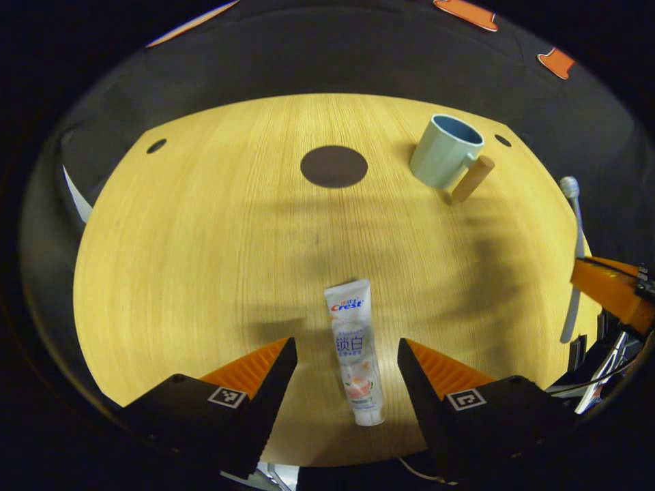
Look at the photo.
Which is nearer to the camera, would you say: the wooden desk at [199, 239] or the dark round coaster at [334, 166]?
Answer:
wooden desk
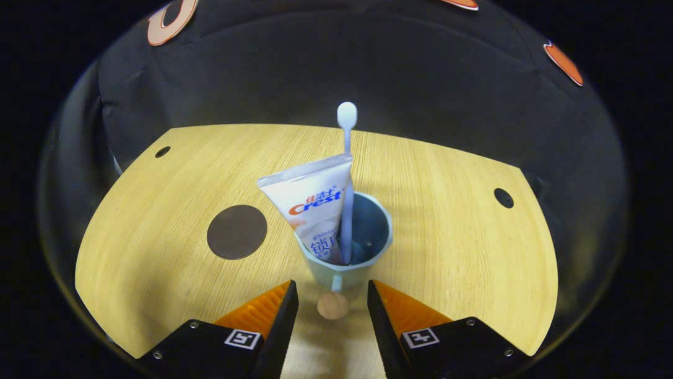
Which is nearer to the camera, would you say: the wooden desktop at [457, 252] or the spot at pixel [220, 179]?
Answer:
wooden desktop at [457, 252]
